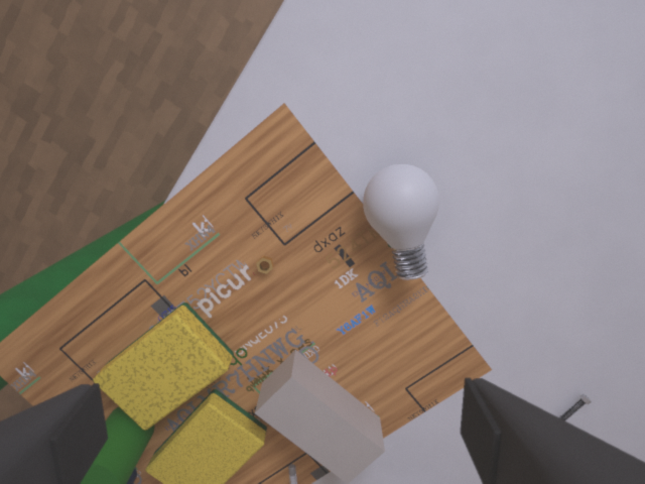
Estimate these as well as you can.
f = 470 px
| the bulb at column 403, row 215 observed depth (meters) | 0.330 |
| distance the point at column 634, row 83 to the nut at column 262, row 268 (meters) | 0.325 |
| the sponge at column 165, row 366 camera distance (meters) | 0.399 |
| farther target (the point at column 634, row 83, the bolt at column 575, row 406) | bolt at column 575, row 406 |
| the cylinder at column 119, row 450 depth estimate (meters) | 0.393 |
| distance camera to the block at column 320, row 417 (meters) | 0.391 |
